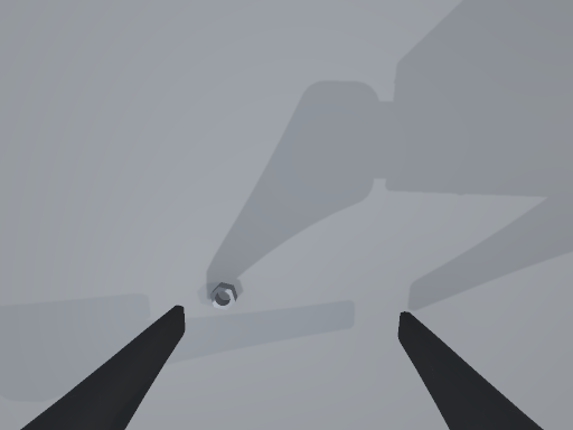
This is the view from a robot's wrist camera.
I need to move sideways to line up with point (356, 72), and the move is 24 mm to the right.
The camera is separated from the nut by 132 mm.
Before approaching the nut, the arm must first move 29 mm to the left and 1 mm up.
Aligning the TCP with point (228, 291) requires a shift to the left.
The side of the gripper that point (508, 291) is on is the right.
